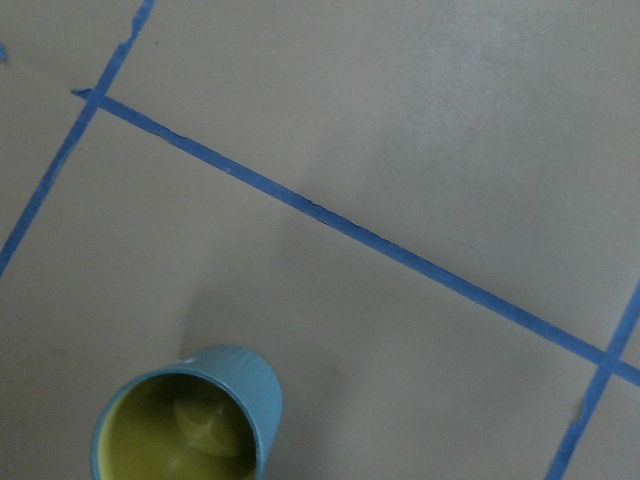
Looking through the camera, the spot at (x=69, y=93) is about 13.3 inches away.
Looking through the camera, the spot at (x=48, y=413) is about 12.5 inches away.
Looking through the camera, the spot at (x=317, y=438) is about 12.2 inches away.
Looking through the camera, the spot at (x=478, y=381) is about 12.1 inches away.
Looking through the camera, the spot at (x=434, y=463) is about 12.0 inches away.
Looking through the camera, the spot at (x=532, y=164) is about 12.5 inches away.
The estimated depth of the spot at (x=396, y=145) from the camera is 12.7 inches.
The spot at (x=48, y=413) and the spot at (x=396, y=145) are 12.0 inches apart.
